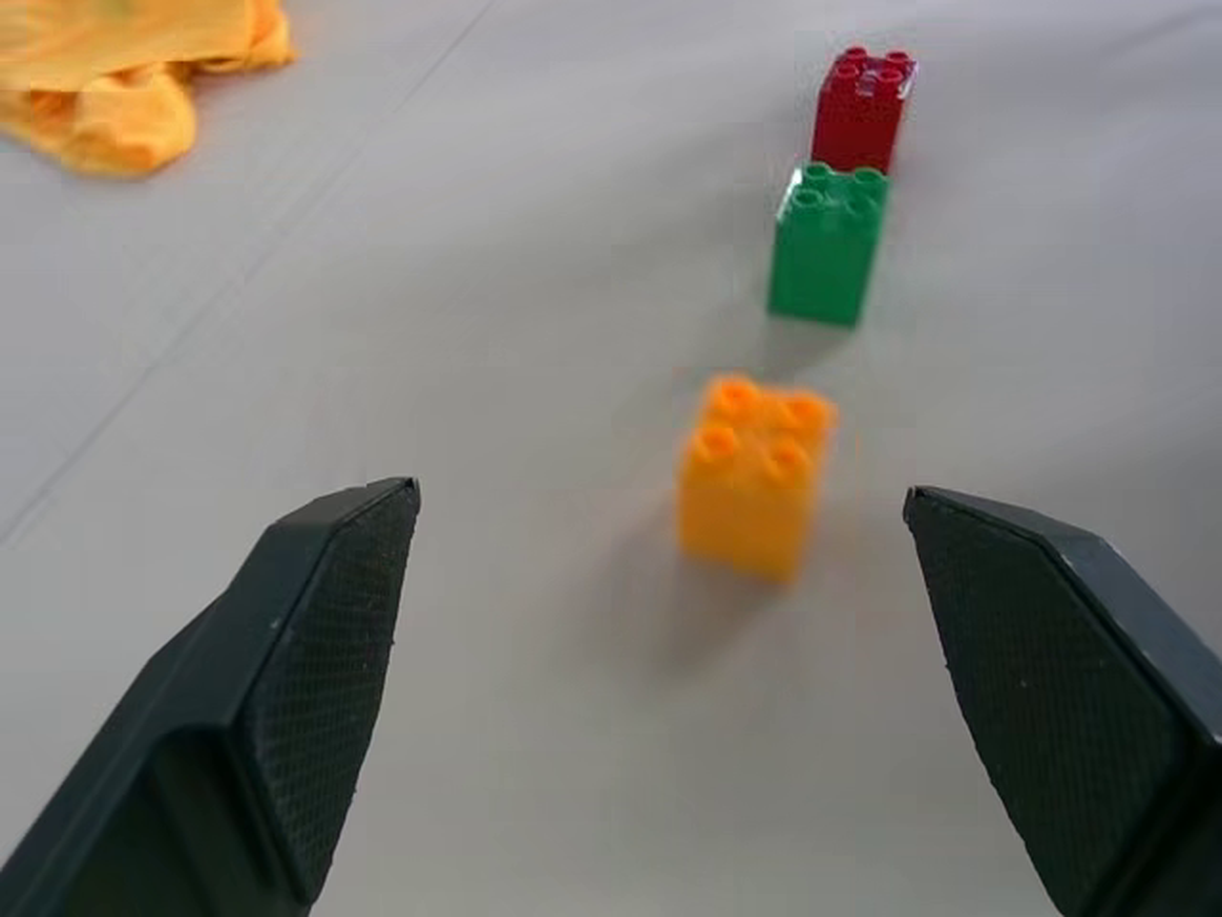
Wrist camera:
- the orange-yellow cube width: 3 cm
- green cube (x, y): x=827, y=237
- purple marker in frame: 0
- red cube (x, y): x=863, y=106
